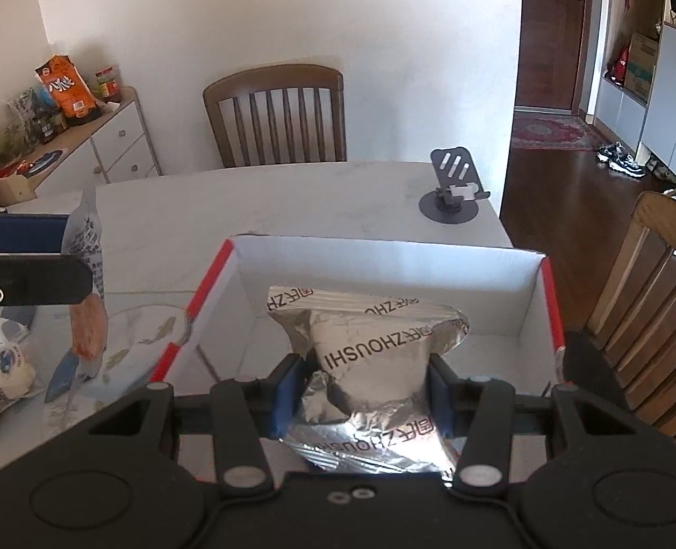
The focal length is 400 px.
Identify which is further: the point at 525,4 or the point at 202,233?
the point at 525,4

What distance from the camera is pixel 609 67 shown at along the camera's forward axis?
2.05 meters

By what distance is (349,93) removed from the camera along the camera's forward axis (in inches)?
47.11

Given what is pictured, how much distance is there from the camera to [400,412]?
0.12 metres

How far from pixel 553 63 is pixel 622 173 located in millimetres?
1039

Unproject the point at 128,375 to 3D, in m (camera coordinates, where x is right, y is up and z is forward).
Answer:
(-0.231, -0.111, 0.389)

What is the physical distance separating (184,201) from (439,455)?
0.62 m

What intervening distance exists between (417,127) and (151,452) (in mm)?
1338

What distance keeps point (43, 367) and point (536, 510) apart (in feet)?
1.80

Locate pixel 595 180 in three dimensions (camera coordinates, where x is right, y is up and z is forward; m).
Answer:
(1.460, 0.539, 1.909)

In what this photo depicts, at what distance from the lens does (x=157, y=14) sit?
1001 mm

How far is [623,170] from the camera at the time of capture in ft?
6.23

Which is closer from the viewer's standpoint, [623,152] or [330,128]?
[330,128]

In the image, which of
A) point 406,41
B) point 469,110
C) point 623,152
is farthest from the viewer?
point 623,152

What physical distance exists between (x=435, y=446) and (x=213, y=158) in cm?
143.1

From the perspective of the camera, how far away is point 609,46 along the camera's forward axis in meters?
1.98

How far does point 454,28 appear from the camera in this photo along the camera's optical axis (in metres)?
1.02

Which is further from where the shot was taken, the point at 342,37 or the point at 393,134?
the point at 393,134

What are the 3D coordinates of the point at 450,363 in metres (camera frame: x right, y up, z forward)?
(0.105, -0.084, 0.362)

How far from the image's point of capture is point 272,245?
35.6 centimetres

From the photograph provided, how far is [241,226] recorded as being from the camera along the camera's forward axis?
0.56 metres

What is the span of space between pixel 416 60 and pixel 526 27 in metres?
1.85

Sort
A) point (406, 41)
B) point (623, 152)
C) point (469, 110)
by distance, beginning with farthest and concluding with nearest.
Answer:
point (623, 152) > point (469, 110) > point (406, 41)
